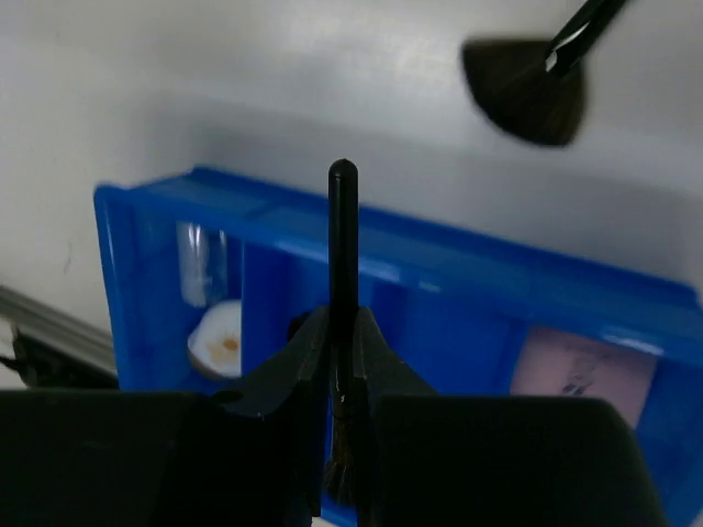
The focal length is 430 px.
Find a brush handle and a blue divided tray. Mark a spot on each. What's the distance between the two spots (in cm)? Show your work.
Brush handle: at (575, 41), depth ≈ 21.3 cm
Blue divided tray: at (433, 275), depth ≈ 19.8 cm
Offset across the image ≈ 13.8 cm
Depth offset = 21.3 - 19.8 = 1.5 cm
Total distance = √(offset across the image² + depth offset²) = √(13.8² + 1.5²) = 13.9 cm
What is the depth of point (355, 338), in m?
0.112
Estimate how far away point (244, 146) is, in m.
0.304
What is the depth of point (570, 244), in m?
0.251
